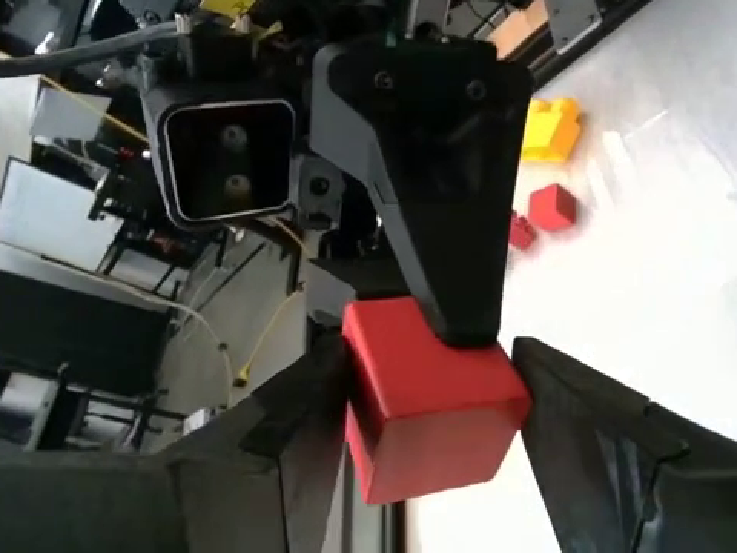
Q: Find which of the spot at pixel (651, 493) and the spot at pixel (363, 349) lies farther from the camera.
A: spot at pixel (363, 349)
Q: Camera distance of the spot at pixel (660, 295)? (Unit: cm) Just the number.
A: 35.8
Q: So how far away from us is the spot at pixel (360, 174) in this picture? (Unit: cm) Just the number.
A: 13.3
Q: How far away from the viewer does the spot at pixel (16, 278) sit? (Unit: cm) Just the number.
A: 421.9
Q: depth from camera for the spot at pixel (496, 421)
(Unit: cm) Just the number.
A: 9.3
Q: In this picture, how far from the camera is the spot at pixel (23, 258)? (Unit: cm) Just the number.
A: 436.2
